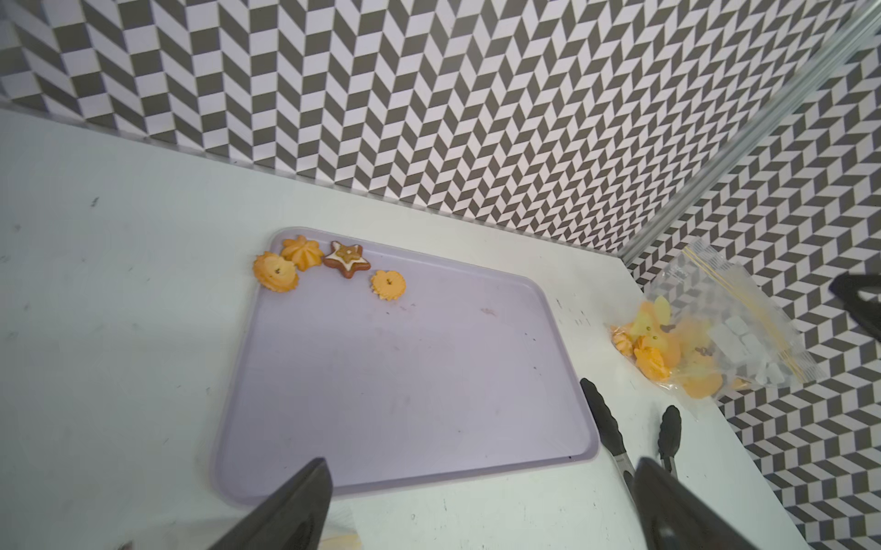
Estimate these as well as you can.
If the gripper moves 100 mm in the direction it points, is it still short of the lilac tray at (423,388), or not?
yes
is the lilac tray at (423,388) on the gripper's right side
no
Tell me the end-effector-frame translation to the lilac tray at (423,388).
left by 42 mm, down by 152 mm and forward by 191 mm
